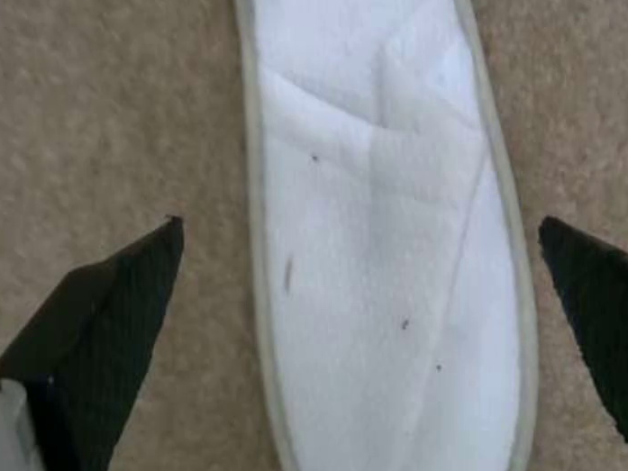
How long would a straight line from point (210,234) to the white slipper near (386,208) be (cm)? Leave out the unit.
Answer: 7.8
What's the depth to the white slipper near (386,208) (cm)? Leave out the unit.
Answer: 18.5
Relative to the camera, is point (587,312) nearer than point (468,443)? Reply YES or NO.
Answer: YES
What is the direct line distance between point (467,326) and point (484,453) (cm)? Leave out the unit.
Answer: 4.2
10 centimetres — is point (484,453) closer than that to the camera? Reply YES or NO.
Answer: NO
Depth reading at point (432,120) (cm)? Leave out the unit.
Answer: 18.2
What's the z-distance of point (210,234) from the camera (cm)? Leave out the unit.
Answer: 19.5
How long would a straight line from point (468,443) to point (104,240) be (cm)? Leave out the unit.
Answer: 17.5
